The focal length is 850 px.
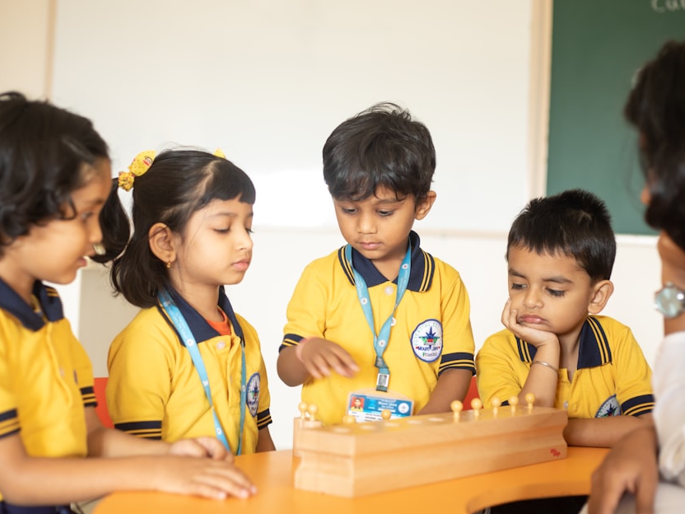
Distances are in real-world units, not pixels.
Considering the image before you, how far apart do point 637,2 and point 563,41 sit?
365 millimetres

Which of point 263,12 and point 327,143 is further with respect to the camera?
point 263,12

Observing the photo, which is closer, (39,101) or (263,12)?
(39,101)

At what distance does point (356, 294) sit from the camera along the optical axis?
2206 millimetres

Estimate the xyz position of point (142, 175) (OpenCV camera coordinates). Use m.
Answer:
(-0.49, -0.20, 2.09)

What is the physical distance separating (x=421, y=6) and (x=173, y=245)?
7.66ft

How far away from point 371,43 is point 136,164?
7.09ft

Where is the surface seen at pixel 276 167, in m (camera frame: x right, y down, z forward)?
(-0.31, -0.42, 4.00)

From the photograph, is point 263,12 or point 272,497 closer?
point 272,497

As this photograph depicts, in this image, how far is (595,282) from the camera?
218 centimetres

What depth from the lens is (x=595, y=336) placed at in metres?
2.17

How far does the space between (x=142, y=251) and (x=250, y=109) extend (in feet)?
6.87

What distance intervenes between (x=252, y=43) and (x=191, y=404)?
2513 millimetres

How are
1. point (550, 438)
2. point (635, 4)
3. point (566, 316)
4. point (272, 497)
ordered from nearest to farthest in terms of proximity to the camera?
point (272, 497)
point (550, 438)
point (566, 316)
point (635, 4)

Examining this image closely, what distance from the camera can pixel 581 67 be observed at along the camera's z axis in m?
3.84

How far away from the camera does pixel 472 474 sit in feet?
4.71

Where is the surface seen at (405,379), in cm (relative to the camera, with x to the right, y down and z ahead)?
(16, 31, 218)

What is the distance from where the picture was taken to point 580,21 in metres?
3.83

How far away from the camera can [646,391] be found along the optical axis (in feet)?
6.76

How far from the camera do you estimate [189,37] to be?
4.03 m

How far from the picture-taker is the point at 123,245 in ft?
6.63

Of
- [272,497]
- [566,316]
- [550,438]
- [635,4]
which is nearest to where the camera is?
[272,497]

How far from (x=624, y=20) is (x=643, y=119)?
291cm
